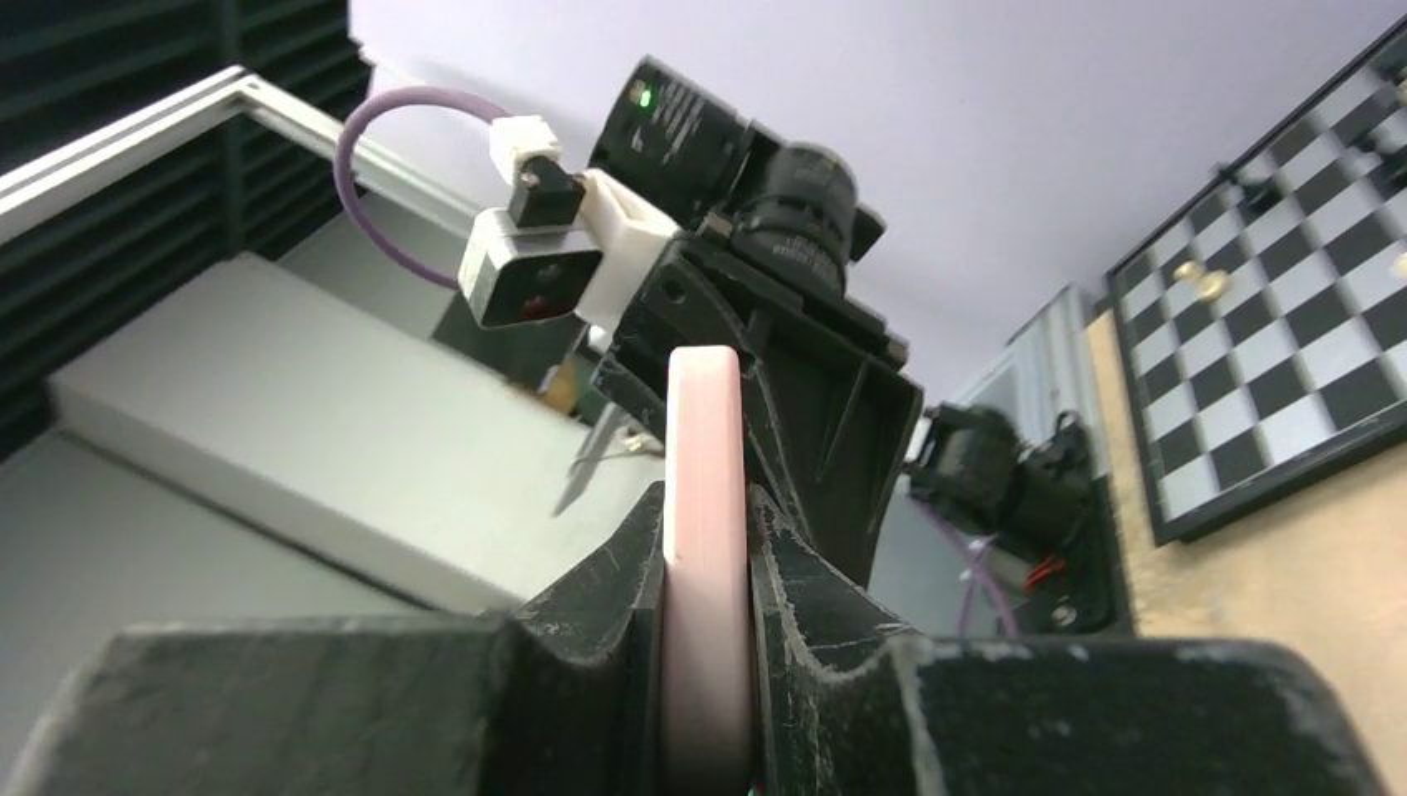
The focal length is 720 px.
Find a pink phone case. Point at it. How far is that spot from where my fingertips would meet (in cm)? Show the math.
Where the fingertips would meet: pixel (707, 535), depth ≈ 14.8 cm
Pink phone case: pixel (705, 655), depth ≈ 9.5 cm
Ahead = object depth - fingertip depth = 9.5 - 14.8 = -5.3 cm
Right of the fingertips ≈ 0.0 cm
Down from the fingertips ≈ 0.7 cm
Distance = √(ahead² + right² + down²) = √((-5.3)² + 0.0² + 0.7²) = 5.3 cm
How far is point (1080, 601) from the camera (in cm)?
52.5
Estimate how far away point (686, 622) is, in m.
0.097
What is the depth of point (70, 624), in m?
2.512
